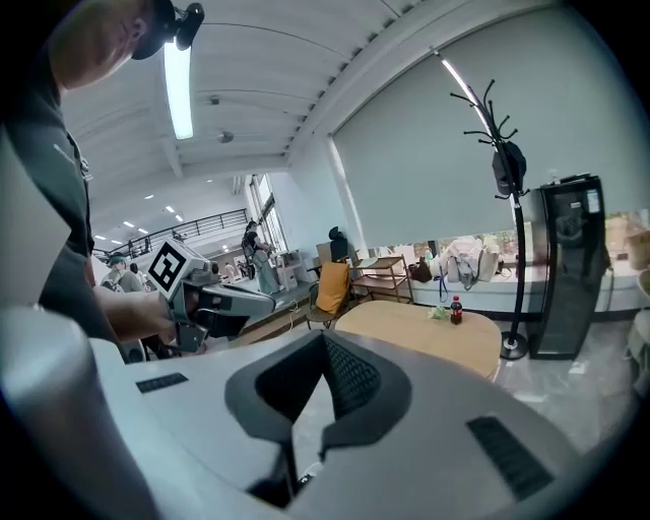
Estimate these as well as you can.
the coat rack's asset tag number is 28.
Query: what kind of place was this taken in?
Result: it's a big indoor space with a high white ceiling, some tables and a few people around.
Query: Not the pixel distance, the real one: how far is the spot at pixel column 358, row 252 from the bottle at column 456, row 311 in cm? No need to be exact.
Result: ~152 centimeters
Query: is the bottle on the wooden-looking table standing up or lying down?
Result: standing upright
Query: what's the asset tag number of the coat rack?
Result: 28
Query: From the viewpoint of this shot, is the spot at pixel column 358, row 252 under 300 centimeters away?
Result: yep
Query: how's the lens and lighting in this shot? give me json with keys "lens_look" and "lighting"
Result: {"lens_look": "wide fisheye with dark corners", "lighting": "bright indoor ceiling lights"}
Query: distance camera the bottle at column 456, row 311
Measure in cm. No need to be exact.
Result: ~62 centimeters
Query: Looking from the camera, how much further away is the spot at pixel column 291, row 212 than the spot at pixel column 447, row 209 in cm? No need to be exact.
Result: ~210 centimeters
